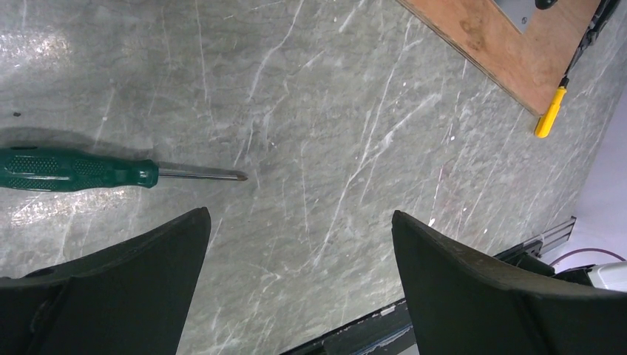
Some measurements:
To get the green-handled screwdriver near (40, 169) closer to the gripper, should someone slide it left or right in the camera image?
Right.
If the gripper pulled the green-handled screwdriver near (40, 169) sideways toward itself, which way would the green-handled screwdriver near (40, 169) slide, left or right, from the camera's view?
Right.
